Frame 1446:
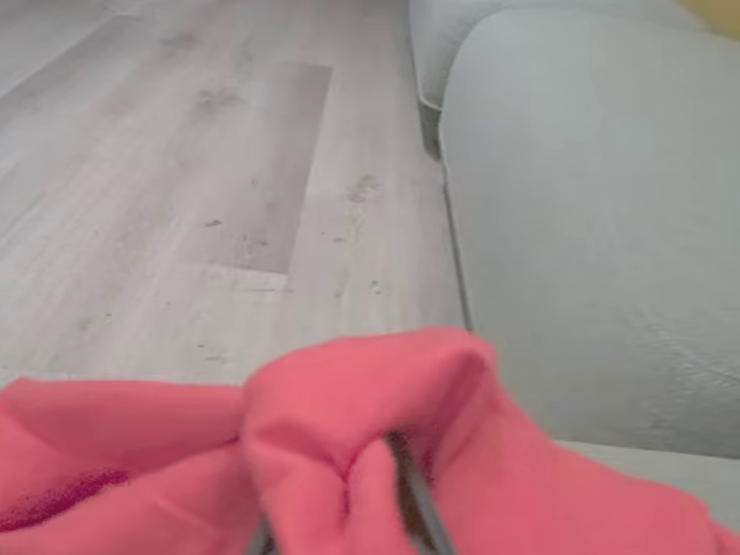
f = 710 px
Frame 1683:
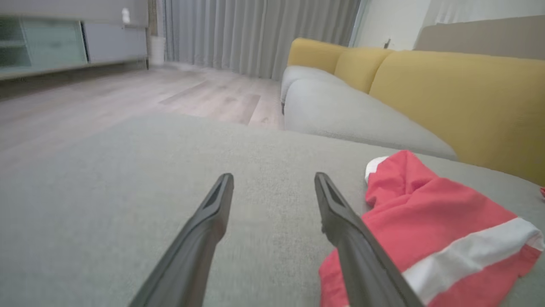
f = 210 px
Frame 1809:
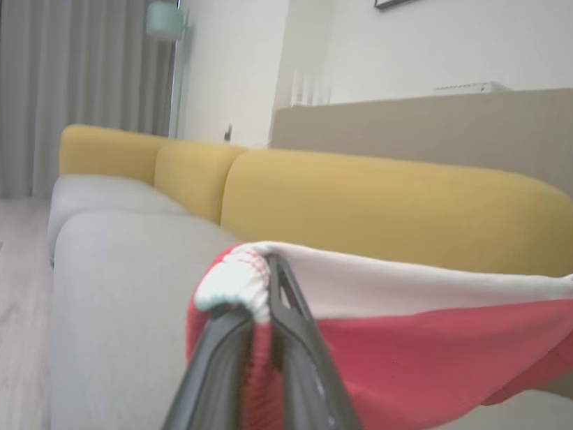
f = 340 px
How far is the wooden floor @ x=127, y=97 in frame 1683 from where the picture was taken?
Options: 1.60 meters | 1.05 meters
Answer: 1.60 meters
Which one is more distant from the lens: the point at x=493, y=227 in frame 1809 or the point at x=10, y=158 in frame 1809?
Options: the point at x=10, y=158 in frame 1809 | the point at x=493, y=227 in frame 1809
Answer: the point at x=10, y=158 in frame 1809
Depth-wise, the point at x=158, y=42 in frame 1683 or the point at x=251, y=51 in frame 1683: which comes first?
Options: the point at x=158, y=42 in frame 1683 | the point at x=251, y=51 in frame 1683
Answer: the point at x=158, y=42 in frame 1683
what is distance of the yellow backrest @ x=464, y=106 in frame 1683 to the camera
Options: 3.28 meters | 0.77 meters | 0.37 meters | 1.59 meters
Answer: 0.77 meters
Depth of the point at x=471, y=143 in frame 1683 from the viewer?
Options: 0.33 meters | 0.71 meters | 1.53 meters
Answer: 0.71 meters
